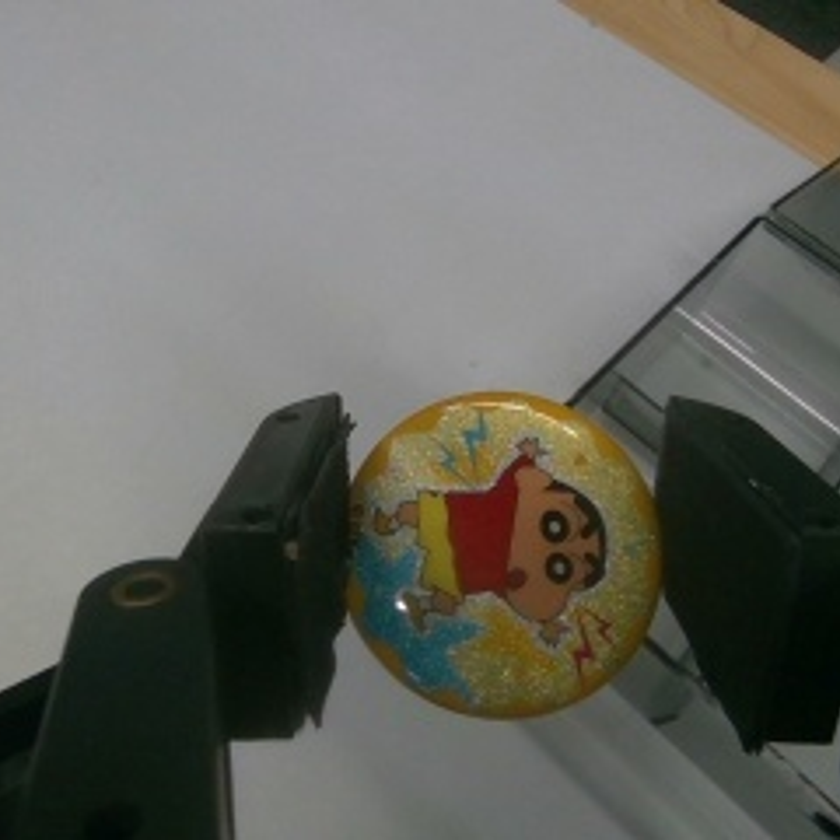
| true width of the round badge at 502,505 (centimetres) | 3.5 |
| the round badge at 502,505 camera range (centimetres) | 8.8 |
